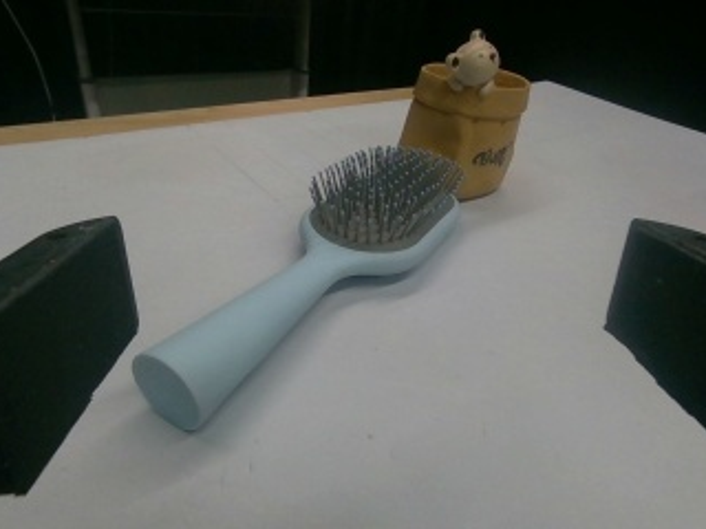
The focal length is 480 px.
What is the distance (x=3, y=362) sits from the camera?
5.7cm

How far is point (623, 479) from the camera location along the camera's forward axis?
16.6cm

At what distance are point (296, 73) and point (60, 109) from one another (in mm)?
831

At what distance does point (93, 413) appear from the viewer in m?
0.16

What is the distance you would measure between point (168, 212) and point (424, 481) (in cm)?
20.8

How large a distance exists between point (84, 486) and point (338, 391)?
0.288ft

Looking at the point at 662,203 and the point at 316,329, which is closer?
the point at 316,329

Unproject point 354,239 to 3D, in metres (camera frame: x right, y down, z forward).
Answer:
(0.000, -0.012, 0.234)

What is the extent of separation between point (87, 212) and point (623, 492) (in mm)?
288

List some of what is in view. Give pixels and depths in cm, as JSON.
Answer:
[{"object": "small tan sack-shaped pot", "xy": [471, 124], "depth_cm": 30.3}, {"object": "light blue hairbrush", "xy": [323, 274], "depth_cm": 21.6}]

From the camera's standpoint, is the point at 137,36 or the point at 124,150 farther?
the point at 137,36

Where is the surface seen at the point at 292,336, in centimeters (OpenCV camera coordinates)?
(-2.6, 3.1, 20.6)

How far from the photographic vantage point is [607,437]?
0.18 m

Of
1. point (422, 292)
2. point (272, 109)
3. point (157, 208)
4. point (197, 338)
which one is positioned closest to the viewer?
point (197, 338)

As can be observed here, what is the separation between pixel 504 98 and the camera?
0.30 metres

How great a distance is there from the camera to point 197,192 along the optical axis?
306mm

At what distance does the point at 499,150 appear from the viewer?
32.4 cm

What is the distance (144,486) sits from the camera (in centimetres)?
14.5
